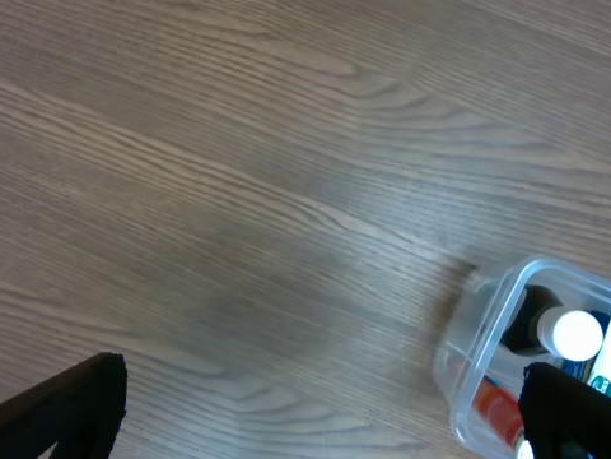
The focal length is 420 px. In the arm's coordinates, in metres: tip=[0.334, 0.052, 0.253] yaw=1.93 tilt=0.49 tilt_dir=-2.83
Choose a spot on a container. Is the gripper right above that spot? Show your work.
Container: pixel (471, 358)
Where the gripper would land: (313, 280)
Gap right in the image ≈ 0.103 m
Gap up in the image ≈ -0.043 m
Image right, in the arm's axes = (cos(yaw), sin(yaw)) = (cos(1.93), sin(1.93)) = (-0.352, 0.936)
Image up, in the arm's axes = (-sin(yaw), cos(yaw)) = (-0.936, -0.352)
Move = gap right · image right + gap up · image up = 0.103 · (-0.352, 0.936) + (-0.043) · (-0.936, -0.352) = (0.004, 0.112) m
Goal = tip + move = (0.334, 0.052) + (0.004, 0.112) = (0.338, 0.164) m
Length of the move = √(0.004² + 0.112²) = 0.112 m
Lined up (within 0.02 m)? 0.112 ≥ 0.02, so no
